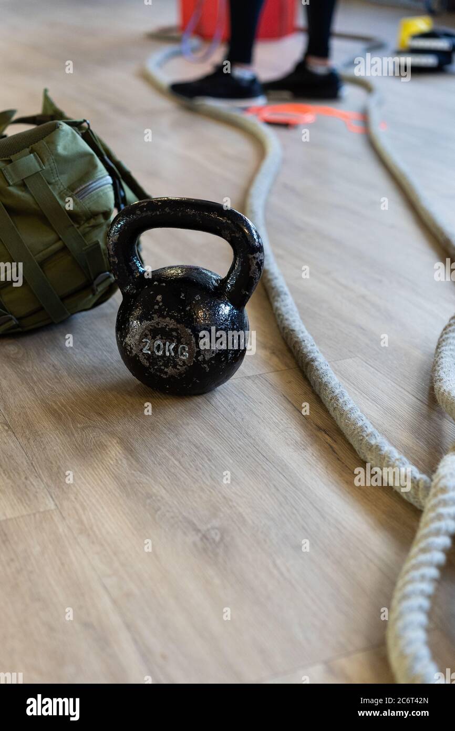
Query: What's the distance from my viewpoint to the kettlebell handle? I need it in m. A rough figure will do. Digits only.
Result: 1.6
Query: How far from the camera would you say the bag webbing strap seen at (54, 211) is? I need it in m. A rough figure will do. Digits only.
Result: 1.7
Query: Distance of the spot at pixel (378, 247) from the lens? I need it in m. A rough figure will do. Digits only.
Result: 2.2
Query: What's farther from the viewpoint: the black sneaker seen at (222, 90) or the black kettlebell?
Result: black sneaker
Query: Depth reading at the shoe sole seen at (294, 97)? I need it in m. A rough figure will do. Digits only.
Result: 3.3
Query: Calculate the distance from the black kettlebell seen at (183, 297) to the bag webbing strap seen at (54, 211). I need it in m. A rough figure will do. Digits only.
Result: 0.3
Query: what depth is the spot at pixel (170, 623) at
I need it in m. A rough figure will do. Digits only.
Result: 1.3
